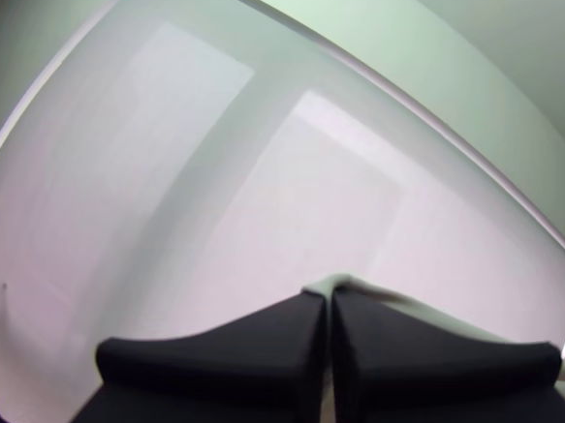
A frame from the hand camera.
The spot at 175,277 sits 672 millimeters from the camera.
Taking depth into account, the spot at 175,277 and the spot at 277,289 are 218 millimeters apart.
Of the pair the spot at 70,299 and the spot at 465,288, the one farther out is the spot at 465,288.
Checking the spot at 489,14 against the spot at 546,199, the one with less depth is the spot at 489,14.
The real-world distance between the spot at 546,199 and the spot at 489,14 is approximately 635 millimeters.
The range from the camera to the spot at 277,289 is 701 millimeters.
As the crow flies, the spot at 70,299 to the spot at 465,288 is 965 millimeters.
